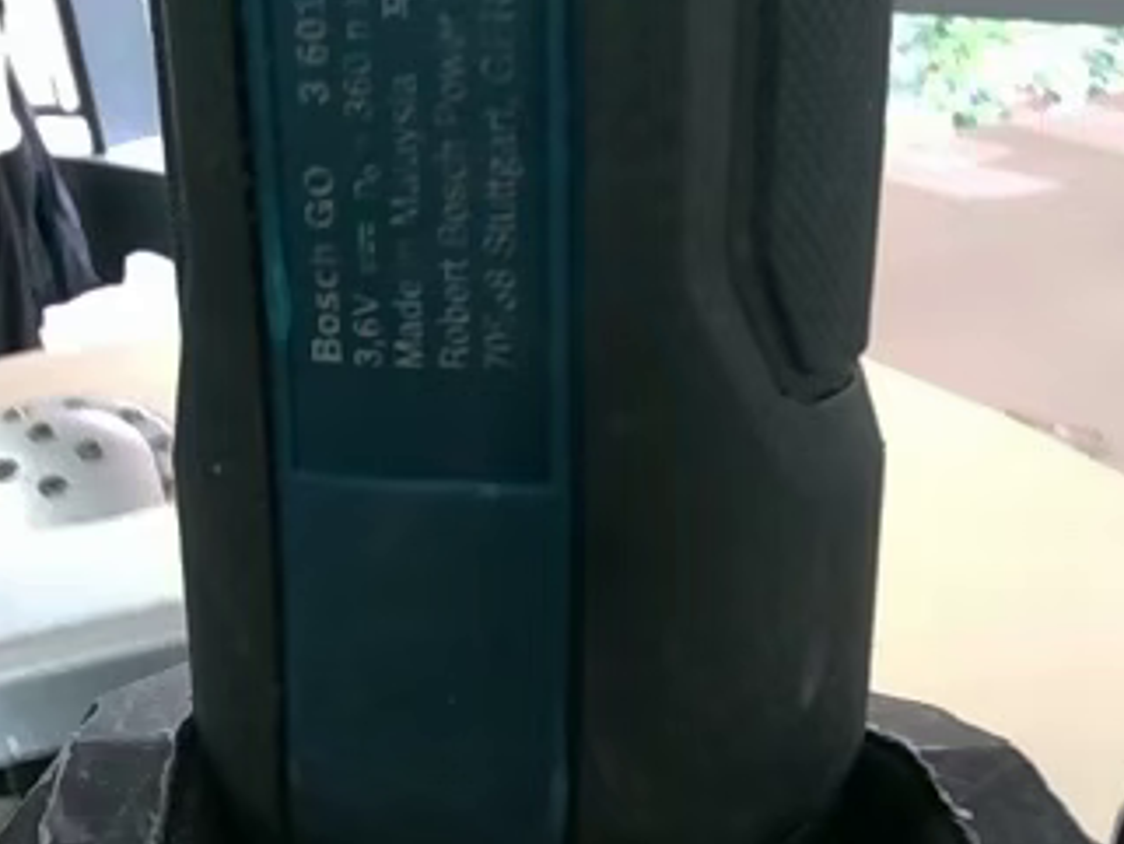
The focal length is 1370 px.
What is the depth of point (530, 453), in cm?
6.2
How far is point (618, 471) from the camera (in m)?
0.061
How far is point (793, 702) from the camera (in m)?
0.068
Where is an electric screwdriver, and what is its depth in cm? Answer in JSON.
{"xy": [523, 5], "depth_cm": 5.7}
